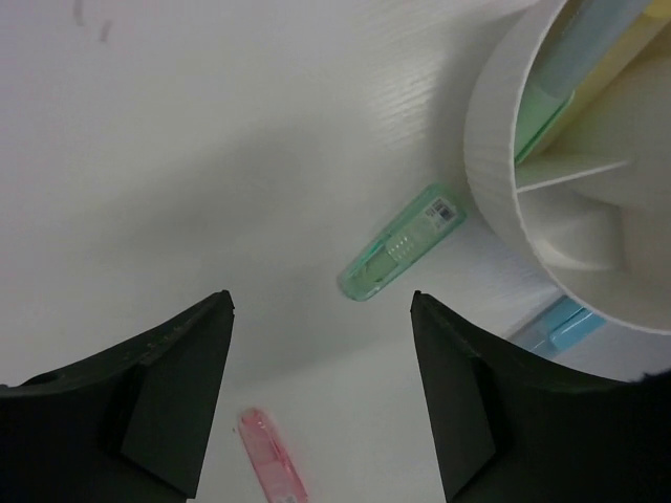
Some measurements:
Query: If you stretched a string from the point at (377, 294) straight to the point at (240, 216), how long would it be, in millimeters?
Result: About 96 millimeters apart.
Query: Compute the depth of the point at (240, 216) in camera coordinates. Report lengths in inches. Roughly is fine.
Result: About 10 inches.
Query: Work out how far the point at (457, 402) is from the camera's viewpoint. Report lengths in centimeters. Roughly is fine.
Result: Somewhere near 10 centimeters.
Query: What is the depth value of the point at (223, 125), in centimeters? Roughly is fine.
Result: Around 23 centimeters.
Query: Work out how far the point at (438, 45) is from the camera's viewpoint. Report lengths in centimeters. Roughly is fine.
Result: Maybe 22 centimeters.
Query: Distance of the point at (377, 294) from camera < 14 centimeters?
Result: No
